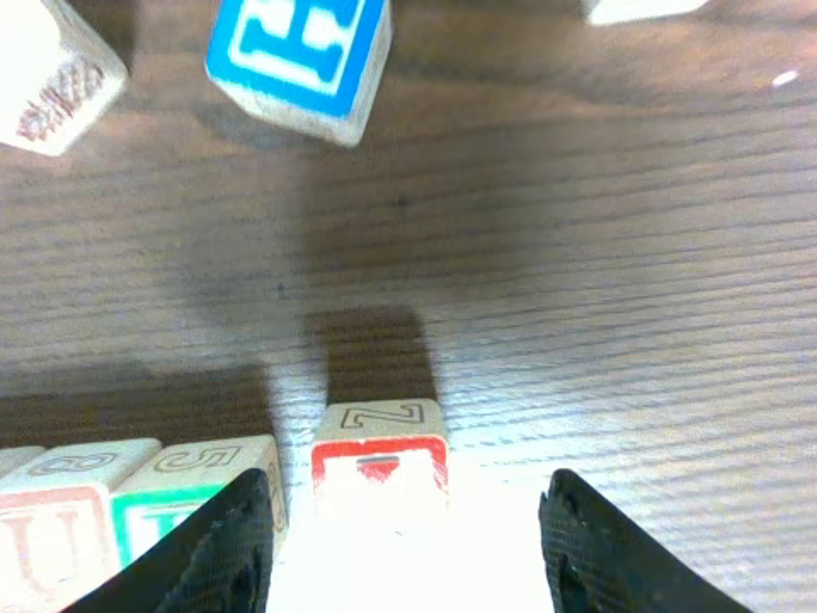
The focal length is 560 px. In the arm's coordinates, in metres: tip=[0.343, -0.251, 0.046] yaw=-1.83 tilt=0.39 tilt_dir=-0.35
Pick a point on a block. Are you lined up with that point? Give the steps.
Block: at (7, 60)
Spot straight below the gripper: (393, 458)
Error right in the picture ≈ -0.078 m
Error up in the picture ≈ 0.081 m
Picture right, in the arm's axes = (cos(yaw), sin(yaw)) = (cos(-1.83), sin(-1.83)) = (-0.256, -0.967)
Picture up, in the arm's axes = (-sin(yaw), cos(yaw)) = (0.967, -0.256)
Move = error right × picture right + error up × picture up = -0.078 × (-0.256, -0.967) + 0.081 × (0.967, -0.256) = (0.098, 0.055) m
New position = tip + move = (0.343, -0.251) + (0.098, 0.055) = (0.441, -0.196) m
Distance to move = √(0.098² + 0.055²) = 0.112 m
Lined up (within 0.02 m)? 0.112 ≥ 0.02, so no
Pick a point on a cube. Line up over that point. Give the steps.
Cube: at (184, 475)
Spot straight below the gripper: (393, 458)
Error right in the picture ≈ -0.047 m
Error up in the picture ≈ -0.006 m
Picture right, in the arm's axes = (cos(yaw), sin(yaw)) = (cos(-1.83), sin(-1.83)) = (-0.256, -0.967)
Picture up, in the arm's axes = (-sin(yaw), cos(yaw)) = (0.967, -0.256)
Move = error right × picture right + error up × picture up = -0.047 × (-0.256, -0.967) + (-0.006) × (0.967, -0.256) = (0.006, 0.047) m
New position = tip + move = (0.343, -0.251) + (0.006, 0.047) = (0.349, -0.204) m
Distance to move = √(0.006² + 0.047²) = 0.047 m
Already lined up (within 0.02 m)? 0.047 ≥ 0.02, so no
